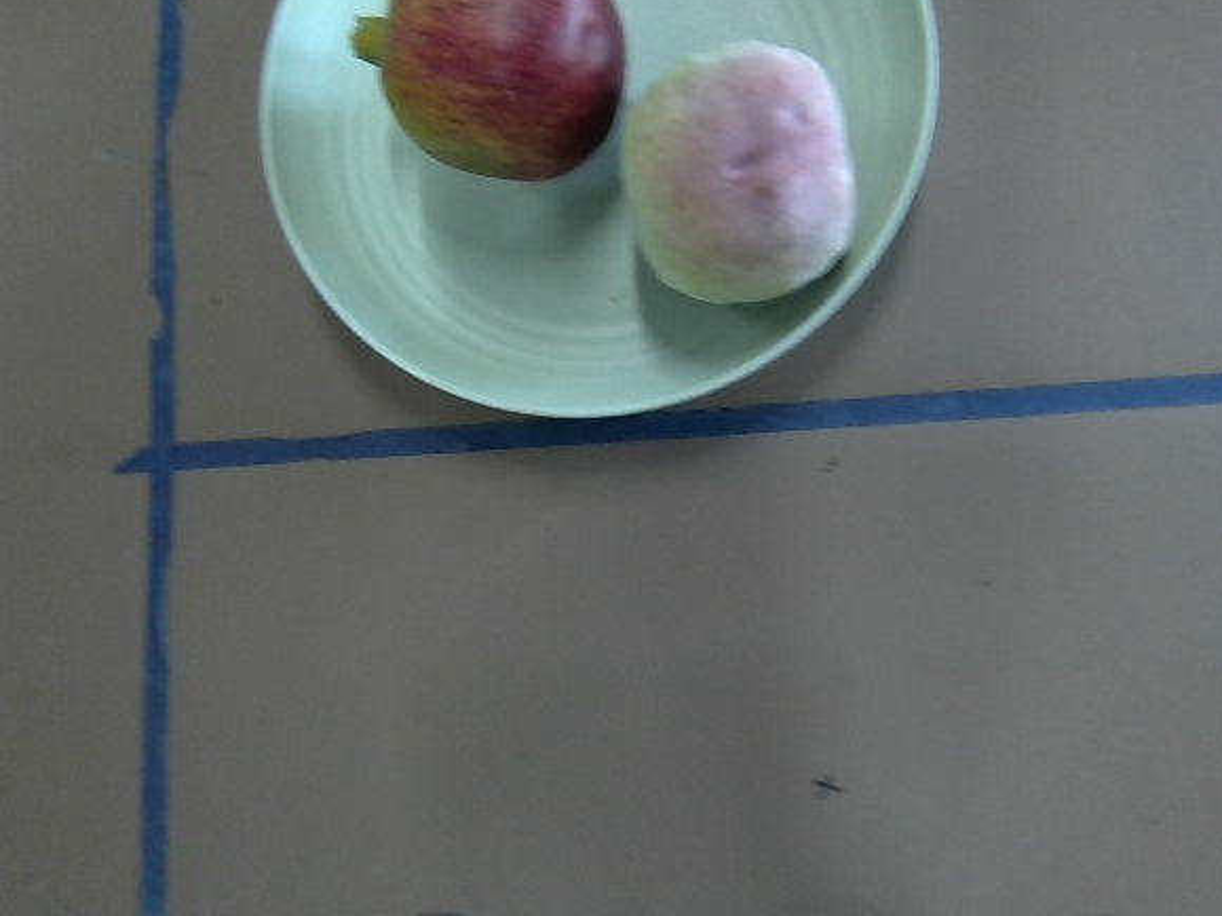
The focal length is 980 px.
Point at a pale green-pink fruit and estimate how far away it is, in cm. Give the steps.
Pixel: (733, 157)
Opposite edges: (709, 54), (770, 297)
Span in the image = √((770 − 709)² + (297 − 54)²) = 251 px
Actual span ≈ 7.3 cm
Distance = focal length × actual span ÷ span in the image = 980 × 7.3 ÷ 251 = 28.5 cm
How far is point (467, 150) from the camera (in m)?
0.304
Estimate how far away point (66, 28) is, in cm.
38.5
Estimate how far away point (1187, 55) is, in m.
0.339
